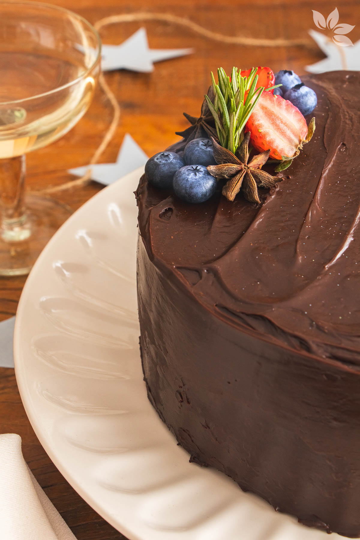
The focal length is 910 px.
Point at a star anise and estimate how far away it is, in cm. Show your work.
Position in the image: (241, 170)
Opposite edges: (212, 147), (271, 187)
Size in the image = sqrt((271 - 212)^2 + (187 - 147)^2) = 71 px
Real size ≈ 3.2 cm
Depth = focal length * real size / size in the image = 910 * 3.2 / 71 = 41.0 cm
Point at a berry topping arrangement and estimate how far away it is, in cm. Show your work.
Position in the image: (237, 136)
Opposite edges: (161, 188), (307, 86)
Size in the image = sqrt((307 - 161)^2 + (188 - 86)^2) = 178 px
Real size ≈ 8.3 cm
Depth = focal length * real size / size in the image = 910 * 8.3 / 178 = 42.4 cm
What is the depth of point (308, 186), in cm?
42.1
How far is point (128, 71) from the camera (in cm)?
68.6
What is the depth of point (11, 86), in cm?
57.2
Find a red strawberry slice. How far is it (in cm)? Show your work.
Position in the image: (277, 126)
Opposite edges: (260, 96), (293, 156)
Size in the image = sqrt((293 - 260)^2 + (156 - 96)^2) = 68 px
Real size ≈ 3.2 cm
Depth = focal length * real size / size in the image = 910 * 3.2 / 68 = 42.8 cm
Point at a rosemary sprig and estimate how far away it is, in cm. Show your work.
Position in the image: (233, 104)
Opposite edges: (224, 147), (239, 70)
Size in the image = sqrt((239 - 224)^2 + (147 - 70)^2) = 78 px
Real size ≈ 3.7 cm
Depth = focal length * real size / size in the image = 910 * 3.7 / 78 = 43.2 cm
